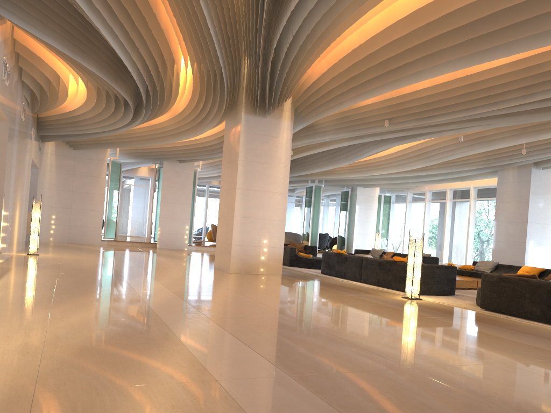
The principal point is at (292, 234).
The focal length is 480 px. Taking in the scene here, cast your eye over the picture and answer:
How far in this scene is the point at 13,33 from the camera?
8.07m

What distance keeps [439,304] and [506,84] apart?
3923 millimetres

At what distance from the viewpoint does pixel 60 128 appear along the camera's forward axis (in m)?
14.6

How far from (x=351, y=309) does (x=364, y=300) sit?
1083mm

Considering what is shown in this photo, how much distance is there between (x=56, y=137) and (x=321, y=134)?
370 inches

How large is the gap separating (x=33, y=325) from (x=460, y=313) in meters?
5.46

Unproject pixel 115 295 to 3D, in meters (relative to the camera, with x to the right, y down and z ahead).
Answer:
(-2.24, 0.78, 6.08)

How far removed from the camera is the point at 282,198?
1093cm

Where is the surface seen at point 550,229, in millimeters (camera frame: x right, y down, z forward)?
(8020, -128, 14793)

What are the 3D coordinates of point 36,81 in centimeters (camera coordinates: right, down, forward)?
(-571, -341, 1066)

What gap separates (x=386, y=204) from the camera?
24377mm

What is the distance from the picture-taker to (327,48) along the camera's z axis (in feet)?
26.3

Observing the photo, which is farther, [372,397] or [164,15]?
[164,15]

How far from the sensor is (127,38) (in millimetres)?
7280

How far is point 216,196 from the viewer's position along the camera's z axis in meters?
28.0

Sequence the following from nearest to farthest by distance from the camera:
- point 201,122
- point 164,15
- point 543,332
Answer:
point 543,332 < point 164,15 < point 201,122

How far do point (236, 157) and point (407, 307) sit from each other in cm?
535

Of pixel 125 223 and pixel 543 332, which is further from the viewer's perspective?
pixel 125 223

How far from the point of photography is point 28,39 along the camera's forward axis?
28.0 ft

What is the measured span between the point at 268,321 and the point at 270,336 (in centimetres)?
73

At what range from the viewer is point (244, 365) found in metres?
3.36

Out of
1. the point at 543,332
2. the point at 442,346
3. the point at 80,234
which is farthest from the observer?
the point at 80,234

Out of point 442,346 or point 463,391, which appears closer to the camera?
point 463,391
